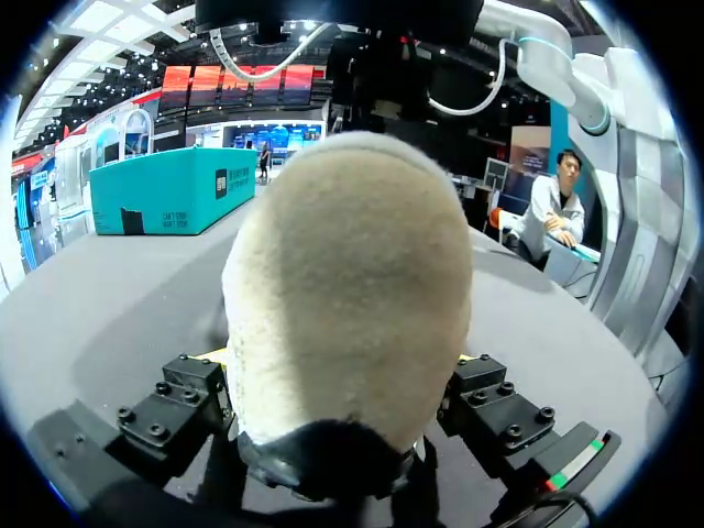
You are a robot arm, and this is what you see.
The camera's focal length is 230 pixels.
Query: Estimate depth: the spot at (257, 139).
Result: 4.6 m
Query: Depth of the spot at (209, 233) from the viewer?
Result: 0.3 m
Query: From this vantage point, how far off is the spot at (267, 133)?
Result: 4.6 m
